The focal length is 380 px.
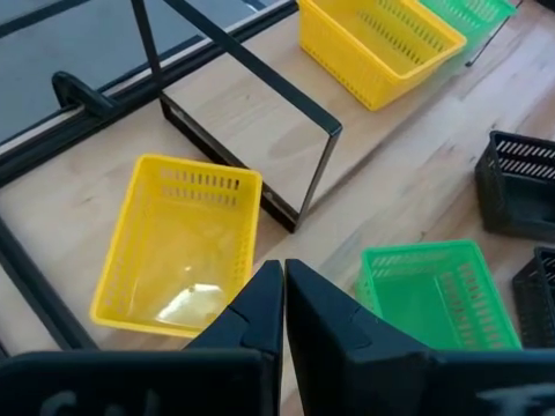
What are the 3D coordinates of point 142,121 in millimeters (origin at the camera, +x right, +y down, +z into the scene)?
(-153, -98, 414)

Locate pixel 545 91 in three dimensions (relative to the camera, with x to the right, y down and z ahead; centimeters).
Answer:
(38.7, -16.9, 57.4)

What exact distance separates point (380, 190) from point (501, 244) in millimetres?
143

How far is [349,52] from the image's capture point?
39.0 cm

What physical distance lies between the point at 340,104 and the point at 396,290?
206mm

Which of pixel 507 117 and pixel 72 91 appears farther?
pixel 507 117

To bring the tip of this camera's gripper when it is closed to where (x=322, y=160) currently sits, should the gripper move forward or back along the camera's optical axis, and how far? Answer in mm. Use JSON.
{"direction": "forward", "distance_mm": 155}

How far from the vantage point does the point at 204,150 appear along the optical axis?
1.328ft

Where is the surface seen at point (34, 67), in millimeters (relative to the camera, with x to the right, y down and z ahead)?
(-1019, -589, 1482)

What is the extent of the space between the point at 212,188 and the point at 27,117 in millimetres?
1396

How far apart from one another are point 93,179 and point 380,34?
1.230 feet

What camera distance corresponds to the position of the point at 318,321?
0.071m

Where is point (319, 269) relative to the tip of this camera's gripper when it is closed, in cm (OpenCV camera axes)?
(4.0, 4.1, 26.4)

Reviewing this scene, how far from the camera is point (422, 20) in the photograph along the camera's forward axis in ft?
1.399

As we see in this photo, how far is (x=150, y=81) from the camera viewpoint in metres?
0.426

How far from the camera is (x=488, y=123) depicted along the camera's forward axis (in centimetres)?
52.0

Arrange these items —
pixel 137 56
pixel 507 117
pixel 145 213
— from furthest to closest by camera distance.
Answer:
1. pixel 137 56
2. pixel 507 117
3. pixel 145 213

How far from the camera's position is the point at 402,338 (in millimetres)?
64

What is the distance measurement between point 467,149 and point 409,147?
0.257ft

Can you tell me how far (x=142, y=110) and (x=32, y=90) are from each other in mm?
1356

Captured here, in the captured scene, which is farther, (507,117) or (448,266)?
(507,117)

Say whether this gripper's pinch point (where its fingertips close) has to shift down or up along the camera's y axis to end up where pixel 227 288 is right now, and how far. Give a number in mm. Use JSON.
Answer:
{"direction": "down", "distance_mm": 54}

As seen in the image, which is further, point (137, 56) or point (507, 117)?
point (137, 56)

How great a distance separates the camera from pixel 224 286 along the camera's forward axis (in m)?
0.344

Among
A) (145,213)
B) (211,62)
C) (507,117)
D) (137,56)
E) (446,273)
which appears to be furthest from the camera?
(137,56)

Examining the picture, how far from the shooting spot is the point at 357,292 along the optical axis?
0.359 metres

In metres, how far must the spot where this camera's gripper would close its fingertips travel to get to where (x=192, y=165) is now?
0.246
